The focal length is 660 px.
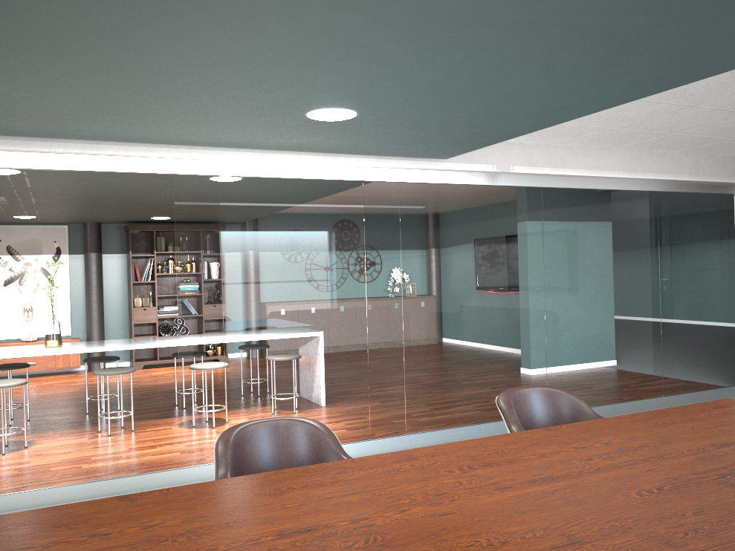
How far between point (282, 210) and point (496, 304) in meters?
1.81

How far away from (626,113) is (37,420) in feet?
17.8

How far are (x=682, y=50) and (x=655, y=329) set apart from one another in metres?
3.78

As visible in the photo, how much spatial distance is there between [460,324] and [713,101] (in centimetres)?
217

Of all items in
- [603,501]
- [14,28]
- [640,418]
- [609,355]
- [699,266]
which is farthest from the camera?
[699,266]

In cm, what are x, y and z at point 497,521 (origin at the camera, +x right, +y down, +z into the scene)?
(28, 53, 142)

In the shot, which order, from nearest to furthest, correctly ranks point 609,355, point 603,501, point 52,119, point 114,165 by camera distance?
point 603,501, point 52,119, point 114,165, point 609,355

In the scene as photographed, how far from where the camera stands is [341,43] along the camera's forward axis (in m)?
2.24

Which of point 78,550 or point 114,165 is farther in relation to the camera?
point 114,165

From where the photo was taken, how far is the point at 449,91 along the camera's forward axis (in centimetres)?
289

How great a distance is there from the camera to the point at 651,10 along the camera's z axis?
202 cm

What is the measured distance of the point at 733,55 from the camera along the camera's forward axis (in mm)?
2492

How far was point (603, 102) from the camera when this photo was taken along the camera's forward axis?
3.15 meters

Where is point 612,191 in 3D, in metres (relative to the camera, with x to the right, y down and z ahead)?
(2.04, -0.70, 5.50)

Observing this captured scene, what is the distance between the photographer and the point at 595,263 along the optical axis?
17.8ft

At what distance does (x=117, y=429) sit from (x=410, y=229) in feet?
9.78

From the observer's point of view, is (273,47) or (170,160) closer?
(273,47)

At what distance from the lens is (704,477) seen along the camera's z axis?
1.68 metres

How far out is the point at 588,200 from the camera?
5.40 meters

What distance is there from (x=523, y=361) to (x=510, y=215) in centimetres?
113

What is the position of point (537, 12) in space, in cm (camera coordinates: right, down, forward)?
(52, -81, 201)

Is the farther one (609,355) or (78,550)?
(609,355)

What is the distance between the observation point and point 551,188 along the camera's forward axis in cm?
523
